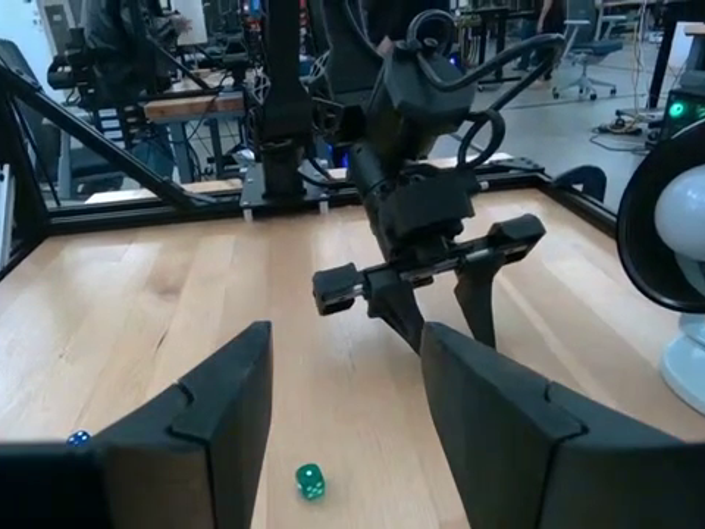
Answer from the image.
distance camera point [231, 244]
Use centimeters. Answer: 59.3
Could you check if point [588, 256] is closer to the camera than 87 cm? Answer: yep
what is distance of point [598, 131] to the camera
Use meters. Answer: 3.924
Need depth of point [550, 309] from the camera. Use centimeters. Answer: 43.9
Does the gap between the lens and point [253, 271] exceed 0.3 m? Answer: yep
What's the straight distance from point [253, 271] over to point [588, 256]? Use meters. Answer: 0.356
